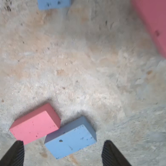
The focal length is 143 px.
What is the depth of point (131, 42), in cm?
14.3
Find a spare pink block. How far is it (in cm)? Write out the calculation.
Location: (35, 123)
Endpoints: (14, 136), (57, 113)
Span in the image = sqrt((57 - 14)^2 + (136 - 113)^2) = 49 px
True span: about 6.5 cm
Depth = focal length * true span / span in the image = 143 * 6.5 / 49 = 19.0 cm
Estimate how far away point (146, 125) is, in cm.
16.8
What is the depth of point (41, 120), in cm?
17.4
